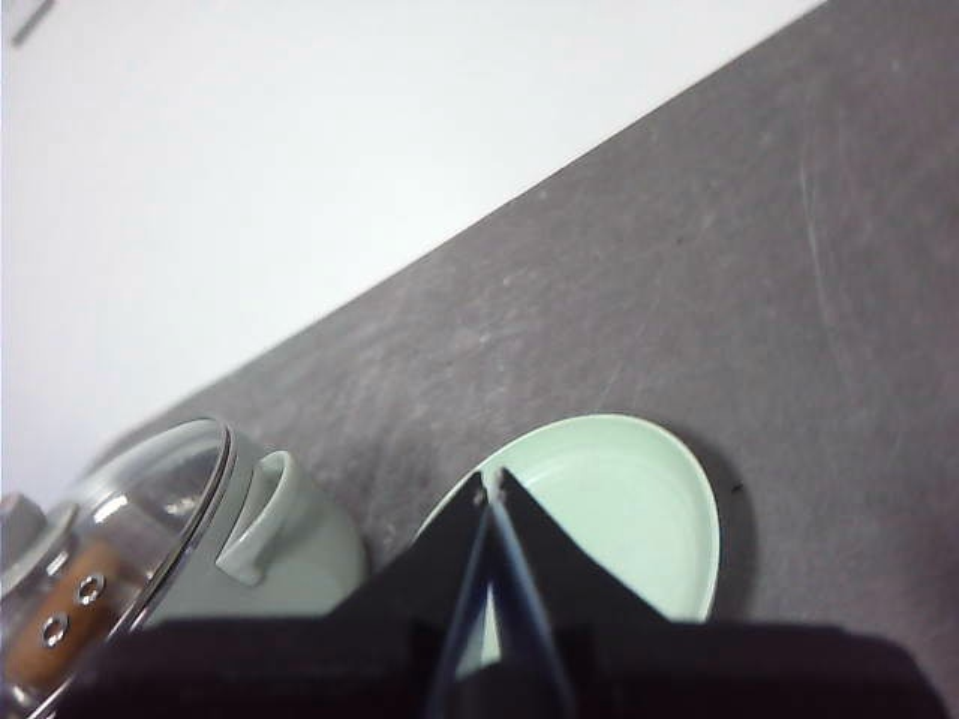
Say the move that gets the fingers lined up with the lid at pixel [84, 565].
(A) left: 0.205 m; up: 0.150 m
(B) right: 0.205 m; up: 0.150 m
(C) right: 0.205 m; down: 0.150 m
(D) left: 0.205 m; down: 0.150 m
(D) left: 0.205 m; down: 0.150 m
Find the depth of the lid at pixel [84, 565].
(A) 0.176 m
(B) 0.343 m
(C) 0.669 m
(D) 0.090 m
(B) 0.343 m
Is the plate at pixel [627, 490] left or right of the robot hand?
(A) left
(B) right
(B) right
how far do the fingers have to go forward to get to the plate
(A) 0.200 m
(B) 0.108 m
(C) 0.058 m
(A) 0.200 m
From the gripper's perspective, how far above or below its aim is the plate?
(A) up: 0.128 m
(B) down: 0.128 m
(B) down: 0.128 m
